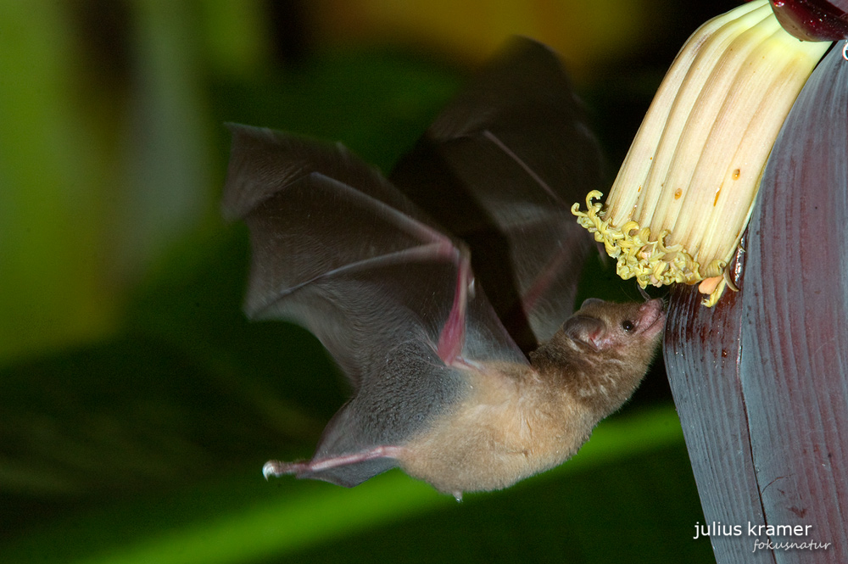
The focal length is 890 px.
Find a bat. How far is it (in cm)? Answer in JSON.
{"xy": [432, 290], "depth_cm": 18.2}
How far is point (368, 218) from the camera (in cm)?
17.7
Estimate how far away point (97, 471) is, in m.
0.20
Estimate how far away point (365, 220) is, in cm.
17.8
